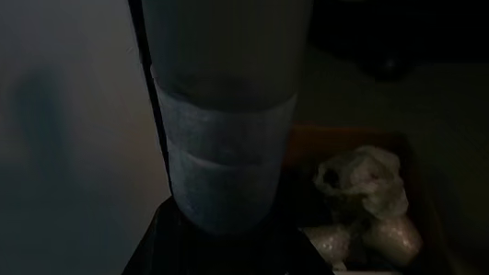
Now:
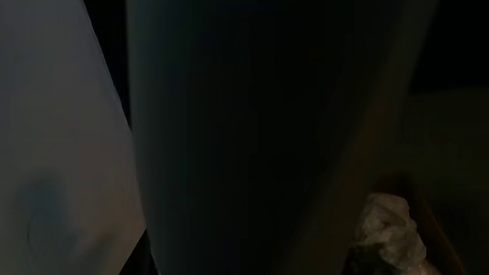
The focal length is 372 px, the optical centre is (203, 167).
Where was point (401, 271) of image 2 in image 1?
[379, 222]
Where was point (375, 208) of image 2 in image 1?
[366, 159]
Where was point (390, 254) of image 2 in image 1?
[372, 204]
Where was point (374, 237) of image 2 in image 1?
[359, 187]
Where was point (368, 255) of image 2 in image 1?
[351, 203]
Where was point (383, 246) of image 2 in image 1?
[367, 196]
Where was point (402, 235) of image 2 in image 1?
[388, 188]
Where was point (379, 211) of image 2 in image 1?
[370, 163]
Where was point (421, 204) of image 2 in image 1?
[412, 164]
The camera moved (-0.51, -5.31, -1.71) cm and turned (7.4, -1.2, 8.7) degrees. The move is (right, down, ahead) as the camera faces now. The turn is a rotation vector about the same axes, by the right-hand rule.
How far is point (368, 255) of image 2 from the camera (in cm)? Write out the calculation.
Match in image 1: (351, 203)
Lens distortion: small
Without the rotation = (351, 203) rotated by (-7.4, 1.2, -8.7) degrees = (370, 228)
Disparity in y = 228 - 255 = -27 px
Pixels from centre = 228 - 167 = 61 px
Depth = (focal length × move down - pixels from centre × move ahead) / disparity = (372 × (-5.31) - 61 × (-1.71)) / (-27) = (-1975.32 - (-104.31)) / (-27) = -1871.01 / (-27) = 69.3 cm
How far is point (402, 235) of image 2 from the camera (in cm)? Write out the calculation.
Match in image 1: (388, 188)
Lens distortion: small
Without the rotation = (388, 188) rotated by (-7.4, 1.2, -8.7) degrees = (405, 207)
Disparity in y = 207 - 235 = -28 px
Pixels from centre = 207 - 167 = 40 px
Depth = (focal length × move down - pixels from centre × move ahead) / disparity = (372 × (-5.31) - 40 × (-1.71)) / (-28) = (-1975.32 - (-68.4)) / (-28) = -1906.92 / (-28) = 68.1 cm
